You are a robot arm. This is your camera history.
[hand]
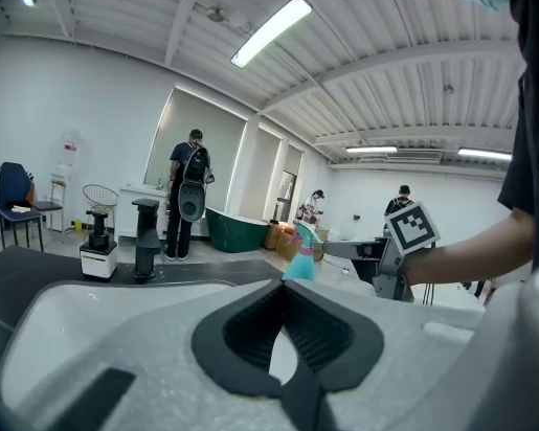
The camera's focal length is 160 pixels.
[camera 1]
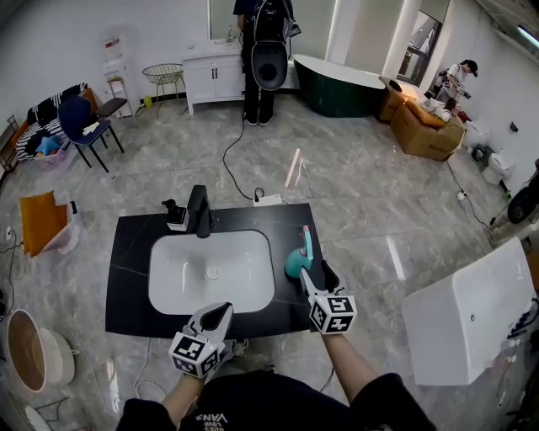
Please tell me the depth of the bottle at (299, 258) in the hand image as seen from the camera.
1.2 feet
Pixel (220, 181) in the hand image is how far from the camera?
10.1 feet
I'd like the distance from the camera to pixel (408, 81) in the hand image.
4.0 feet
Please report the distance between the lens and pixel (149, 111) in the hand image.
6.3 feet
